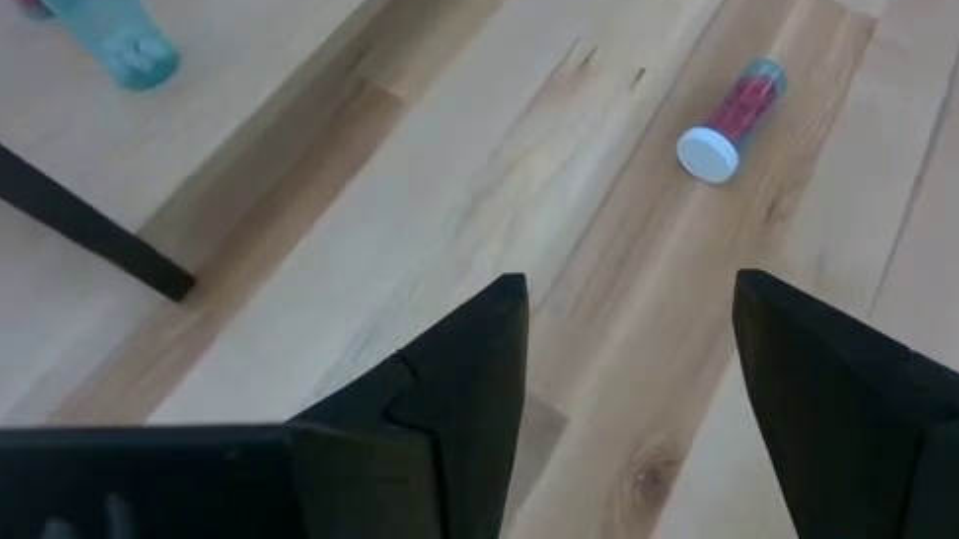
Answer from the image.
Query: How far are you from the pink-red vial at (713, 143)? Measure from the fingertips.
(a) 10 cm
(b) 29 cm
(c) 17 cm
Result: c
